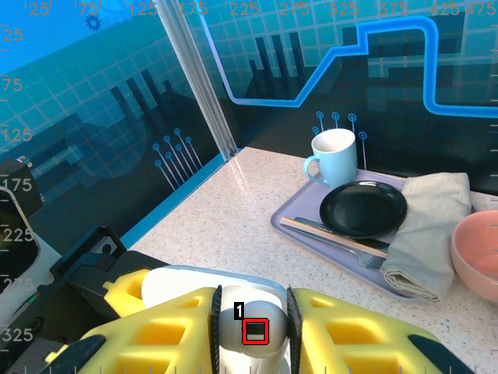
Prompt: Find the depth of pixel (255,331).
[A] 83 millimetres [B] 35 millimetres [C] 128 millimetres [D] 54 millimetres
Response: [A] 83 millimetres

